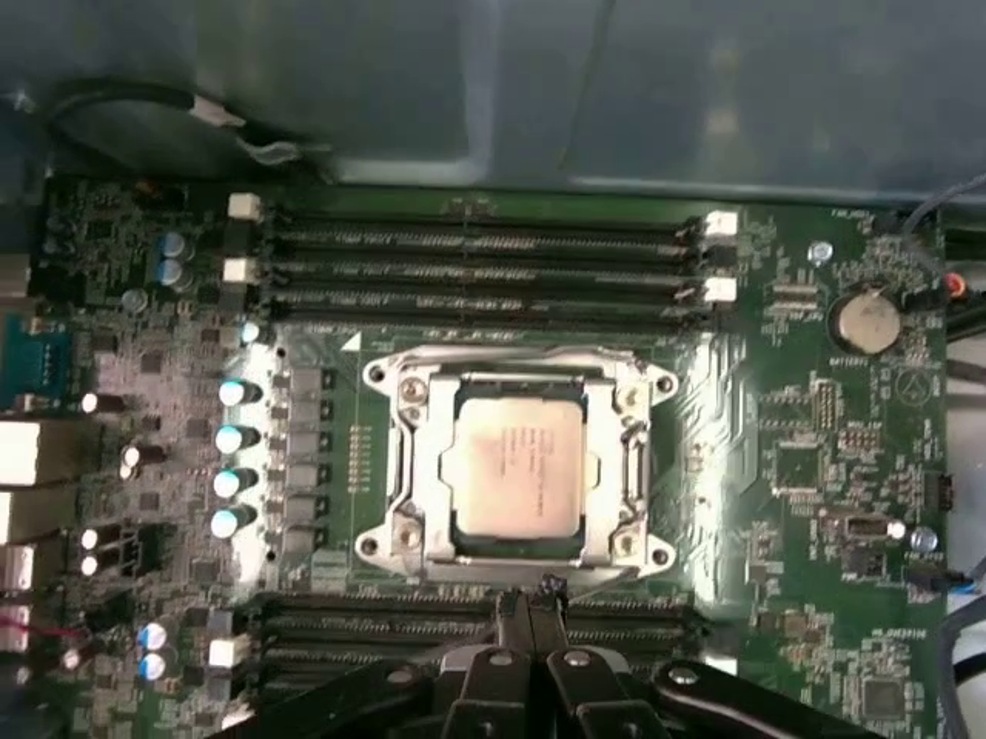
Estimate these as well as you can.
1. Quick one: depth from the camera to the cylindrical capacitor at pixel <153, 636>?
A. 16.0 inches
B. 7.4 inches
B.
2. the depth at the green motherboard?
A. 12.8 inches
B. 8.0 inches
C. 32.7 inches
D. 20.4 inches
B.
